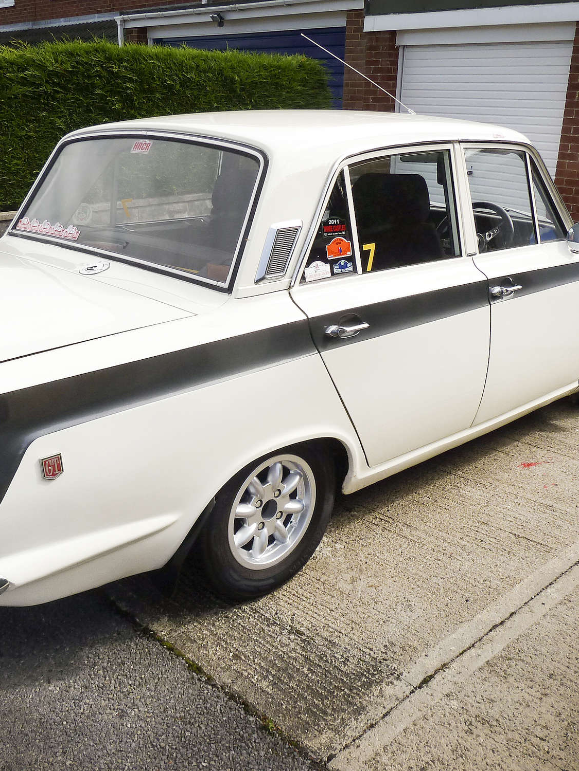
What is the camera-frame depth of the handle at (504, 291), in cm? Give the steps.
Opposite edges: (489, 291), (522, 288)
Actual span parallel to the image plane ≈ 11.4 cm
Span in pixels = √((522 - 489)² + (291 - 288)²) = 33 px
Focal length ≈ 740 px
Distance from the camera = focal length · actual span / span in pixels = 740 · 11.4 / 33 = 255.6 cm
